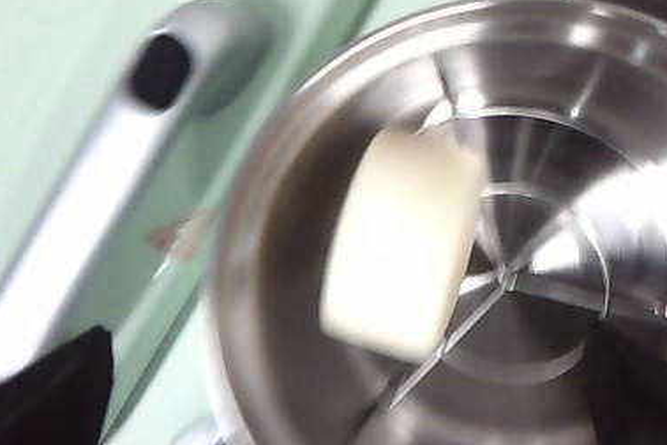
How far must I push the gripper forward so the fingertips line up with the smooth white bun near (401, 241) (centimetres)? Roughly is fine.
8
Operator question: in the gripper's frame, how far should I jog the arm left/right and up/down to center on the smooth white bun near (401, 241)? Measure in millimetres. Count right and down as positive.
(13, 20)
